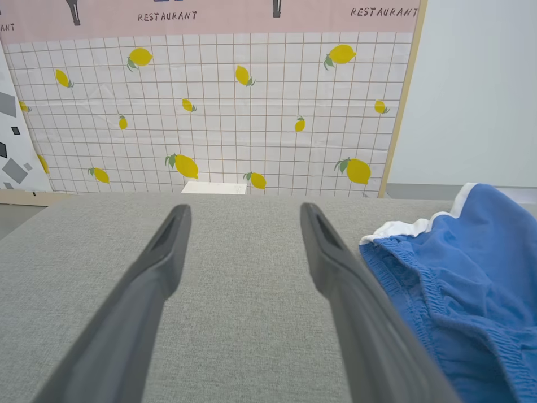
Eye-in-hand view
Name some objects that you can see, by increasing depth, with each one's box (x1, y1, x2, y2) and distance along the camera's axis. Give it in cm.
1. lemon print panel: [324, 44, 356, 70]; 77.1 cm
2. lemon print panel: [235, 65, 255, 86]; 83.3 cm
3. lemon print panel: [127, 47, 152, 71]; 84.0 cm
4. white panel with squares: [5, 32, 412, 197]; 85.8 cm
5. lemon print panel: [335, 158, 371, 185]; 92.1 cm
6. lemon print panel: [243, 172, 267, 189]; 98.6 cm
7. lemon print panel: [165, 154, 198, 179]; 99.7 cm

